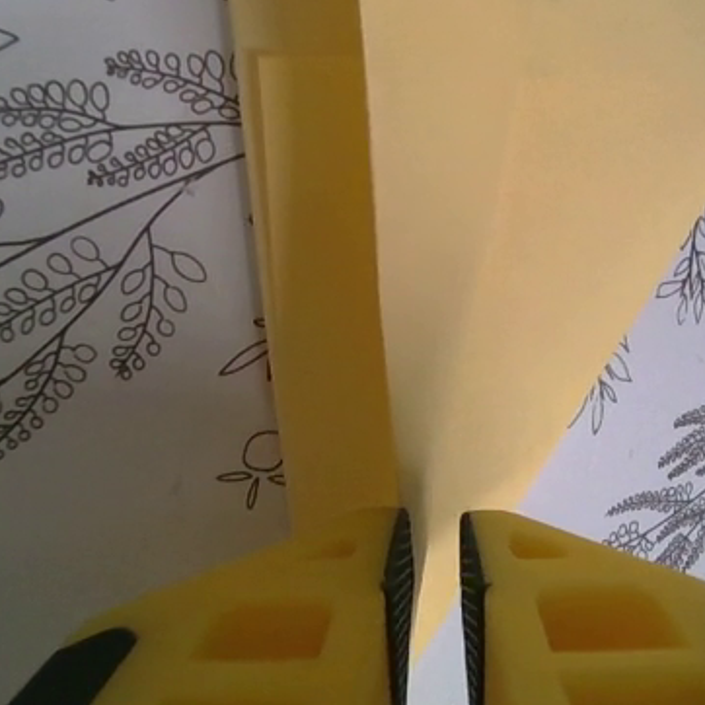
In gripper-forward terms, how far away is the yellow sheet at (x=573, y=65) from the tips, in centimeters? 4.3
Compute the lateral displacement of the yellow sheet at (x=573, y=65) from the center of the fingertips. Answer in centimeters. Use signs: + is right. 2.0
